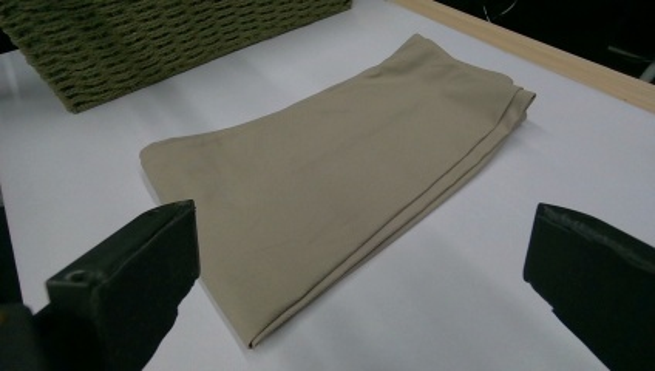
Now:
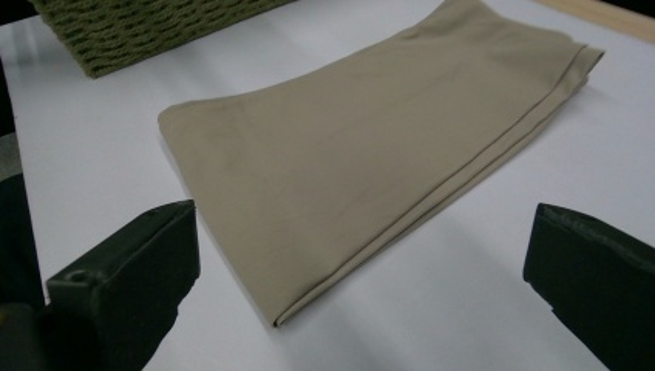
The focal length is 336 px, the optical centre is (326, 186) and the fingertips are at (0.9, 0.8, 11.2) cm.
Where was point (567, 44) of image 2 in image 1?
[508, 85]
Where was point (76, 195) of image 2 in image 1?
[59, 229]
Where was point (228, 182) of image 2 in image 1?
[207, 215]
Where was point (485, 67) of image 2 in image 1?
[440, 104]
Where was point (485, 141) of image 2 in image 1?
[439, 172]
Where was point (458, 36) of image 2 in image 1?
[416, 76]
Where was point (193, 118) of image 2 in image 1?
[173, 154]
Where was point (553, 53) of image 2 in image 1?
[496, 93]
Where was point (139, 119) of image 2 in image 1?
[121, 155]
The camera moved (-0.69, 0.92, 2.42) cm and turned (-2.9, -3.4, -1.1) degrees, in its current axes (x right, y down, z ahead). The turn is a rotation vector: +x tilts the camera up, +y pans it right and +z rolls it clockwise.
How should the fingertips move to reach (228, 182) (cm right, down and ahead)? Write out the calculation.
Match in image 1: (207, 215)
Lens distortion: small
Corrected for the turn = (207, 215) rotated by (2.9, 3.4, 1.1) degrees = (229, 195)
Shift in y = 195 - 182 = 13 px
Pixels from centre = 195 - 186 = 9 px
Depth = (focal length * move down - pixels from centre * move ahead) / shift = (336 * 0.92 - 9 * 2.42) / 13 = (309.12 - 21.78) / 13 = 287.34 / 13 = 22.1 cm
Right of the camera = (x - centre x) * depth / focal length = (228 - 326) * 22.1 / 336 = -6.4 cm
Down from the camera = (y - centre y) * depth / focal length = (182 - 186) * 22.1 / 336 = -0.3 cm
From the fingertips = (right, down, depth) - fingertips = (-6.4, -0.3, 22.1) - (0.9, 0.8, 11.2) = (-7.3, -1.1, 10.9) cm
Is that point where the fingertips would close? no
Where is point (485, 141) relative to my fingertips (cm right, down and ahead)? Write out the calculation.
Match in image 1: (439, 172)
Lens distortion: small, but the point shifts too little to triangulate reliably
Estimated depth: about 23.4 cm
Right of the camera = (x - centre x) * depth / focal length = (485 - 326) * 23.4 / 336 = 11.1 cm
Down from the camera = (y - centre y) * depth / focal length = (141 - 186) * 23.4 / 336 = -3.1 cm
From the fingertips = (right, down, depth) - fingertips = (11.1, -3.1, 23.4) - (0.9, 0.8, 11.2) = (10.2, -3.9, 12.2) cm
Is that point where the fingertips would close? no
